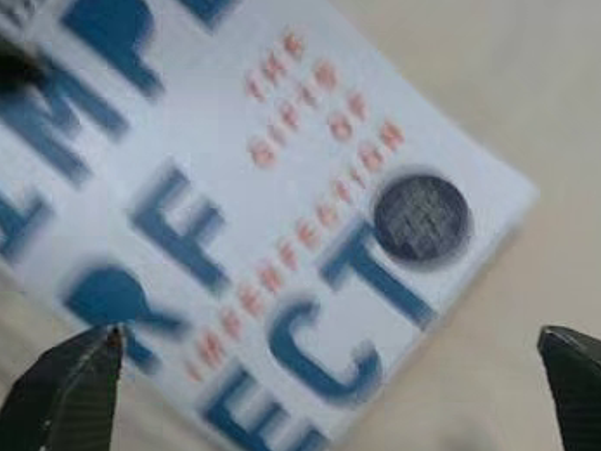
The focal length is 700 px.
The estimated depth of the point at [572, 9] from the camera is 0.40 metres.
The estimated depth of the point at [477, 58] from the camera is 0.39 metres.
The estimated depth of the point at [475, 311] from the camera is 0.27 metres.
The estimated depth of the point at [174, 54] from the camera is 0.23 metres.
